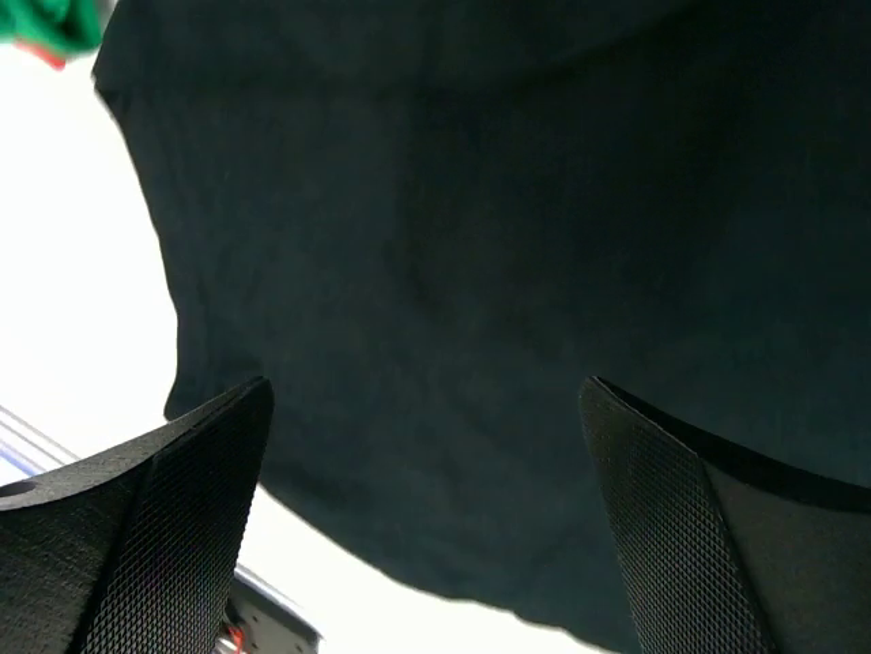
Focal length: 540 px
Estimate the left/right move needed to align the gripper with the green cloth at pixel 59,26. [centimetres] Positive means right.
-14.3
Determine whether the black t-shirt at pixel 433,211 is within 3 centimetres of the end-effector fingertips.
No
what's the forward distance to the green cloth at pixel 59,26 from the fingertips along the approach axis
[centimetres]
14.2
